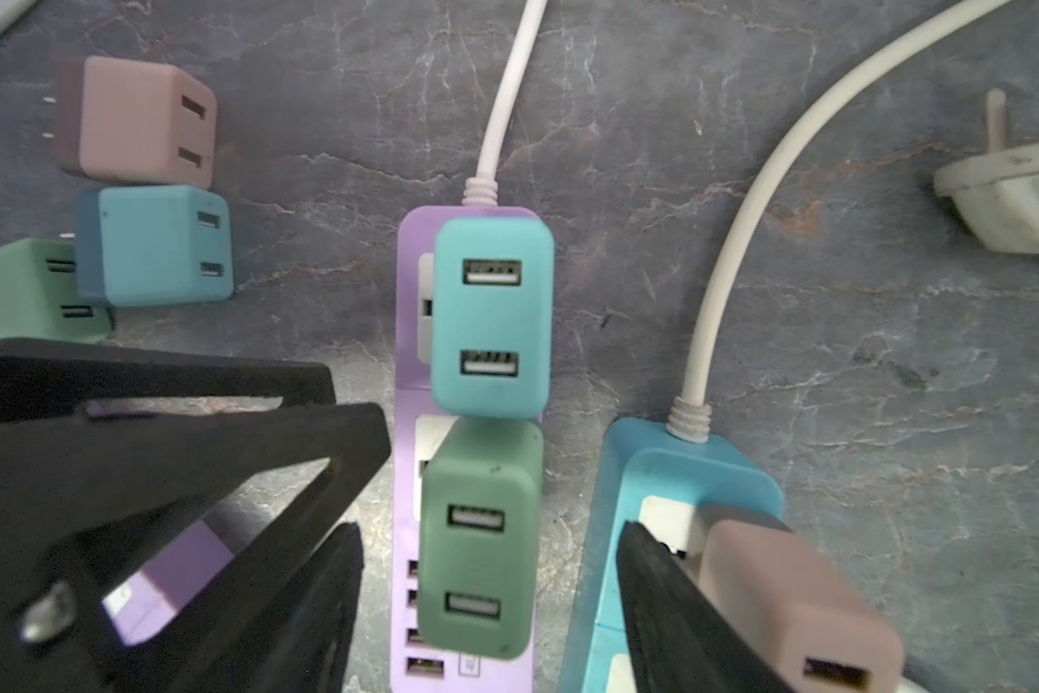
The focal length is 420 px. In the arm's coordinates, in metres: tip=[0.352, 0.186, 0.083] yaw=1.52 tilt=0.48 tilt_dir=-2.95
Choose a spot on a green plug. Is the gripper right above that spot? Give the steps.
Green plug: pixel (479, 543)
Where the gripper would land: (482, 547)
Offset right in the image ≈ 0.000 m
Offset up in the image ≈ 0.003 m
Image right, in the arm's axes = (cos(yaw), sin(yaw)) = (cos(1.52), sin(1.52)) = (0.051, 0.999)
Image up, in the arm's axes = (-sin(yaw), cos(yaw)) = (-0.999, 0.051)
Move = offset right × image right + offset up × image up = 0.000 × (0.051, 0.999) + 0.003 × (-0.999, 0.051) = (-0.003, 0.000) m
Target = tip + move = (0.352, 0.186) + (-0.003, 0.000) = (0.349, 0.186) m
Length of the move = √((-0.003)² + 0.000²) = 0.003 m
Lined up (within 0.02 m)? 0.003 < 0.02, so yes
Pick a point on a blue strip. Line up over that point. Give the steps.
Blue strip: pixel (613, 498)
Where the gripper would land: (482, 547)
Offset right in the image ≈ 0.037 m
Offset up in the image ≈ -0.007 m (as if seen from straight overhead; perspective puts the point's pixel above the landing spot)
Image right, in the arm's axes = (cos(yaw), sin(yaw)) = (cos(1.52), sin(1.52)) = (0.051, 0.999)
Image up, in the arm's axes = (-sin(yaw), cos(yaw)) = (-0.999, 0.051)
Move = offset right × image right + offset up × image up = 0.037 × (0.051, 0.999) + (-0.007) × (-0.999, 0.051) = (0.009, 0.037) m
Target = tip + move = (0.352, 0.186) + (0.009, 0.037) = (0.361, 0.223) m
Length of the move = √(0.009² + 0.037²) = 0.038 m
Already lined up (within 0.02 m)? 0.038 ≥ 0.02, so no
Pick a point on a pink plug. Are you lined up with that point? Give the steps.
Pink plug: pixel (787, 593)
Where the gripper would land: (482, 547)
Offset right in the image ≈ 0.065 m
Offset up in the image ≈ -0.007 m
Image right, in the arm's axes = (cos(yaw), sin(yaw)) = (cos(1.52), sin(1.52)) = (0.051, 0.999)
Image up, in the arm's axes = (-sin(yaw), cos(yaw)) = (-0.999, 0.051)
Move = offset right × image right + offset up × image up = 0.065 × (0.051, 0.999) + (-0.007) × (-0.999, 0.051) = (0.010, 0.065) m
Target = tip + move = (0.352, 0.186) + (0.010, 0.065) = (0.362, 0.251) m
Length of the move = √(0.010² + 0.065²) = 0.066 m
Lined up (within 0.02 m)? 0.066 ≥ 0.02, so no
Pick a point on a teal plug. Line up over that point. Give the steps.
Teal plug: pixel (491, 319)
Where the gripper would land: (482, 547)
Offset right in the image ≈ 0.003 m
Offset up in the image ≈ 0.048 m
Image right, in the arm's axes = (cos(yaw), sin(yaw)) = (cos(1.52), sin(1.52)) = (0.051, 0.999)
Image up, in the arm's axes = (-sin(yaw), cos(yaw)) = (-0.999, 0.051)
Move = offset right × image right + offset up × image up = 0.003 × (0.051, 0.999) + 0.048 × (-0.999, 0.051) = (-0.048, 0.005) m
Target = tip + move = (0.352, 0.186) + (-0.048, 0.005) = (0.304, 0.191) m
Length of the move = √((-0.048)² + 0.005²) = 0.048 m
Already lined up (within 0.02 m)? 0.048 ≥ 0.02, so no
